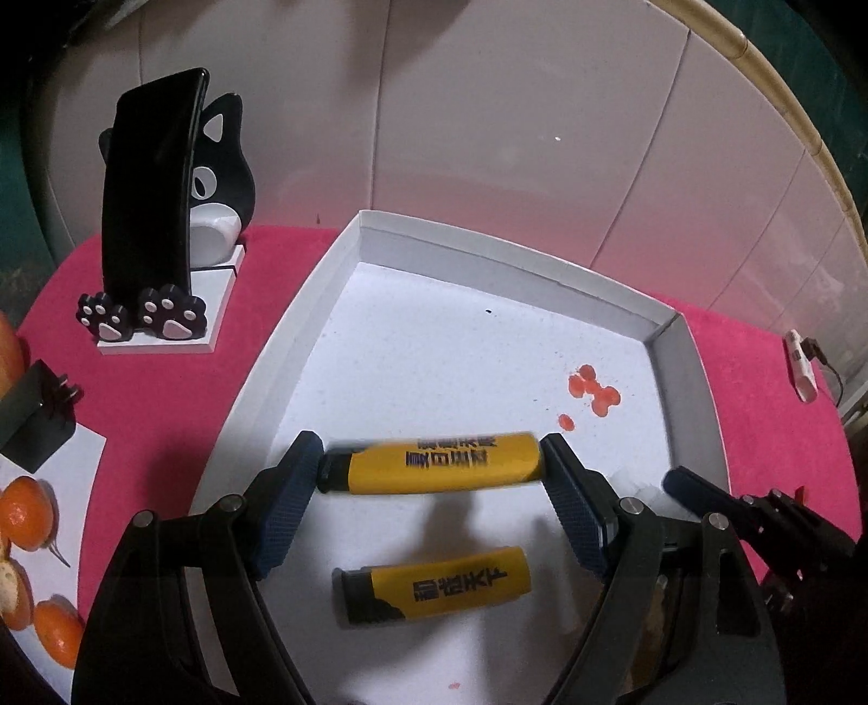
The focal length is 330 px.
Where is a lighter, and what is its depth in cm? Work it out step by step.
Pixel: (434, 465)
Opposite edges: (428, 440), (432, 493)
Span in the image = √((432 − 428)² + (493 − 440)²) = 53 px
True span ≈ 1.8 cm
Distance = focal length × true span / span in the image = 330 × 1.8 / 53 = 11.2 cm
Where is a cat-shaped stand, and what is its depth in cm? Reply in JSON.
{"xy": [222, 162], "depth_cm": 15.4}
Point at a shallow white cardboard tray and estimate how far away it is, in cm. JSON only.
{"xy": [510, 254], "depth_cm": 20.5}
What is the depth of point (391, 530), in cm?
13.0
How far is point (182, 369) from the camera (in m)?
0.153
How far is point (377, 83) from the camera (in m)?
0.155
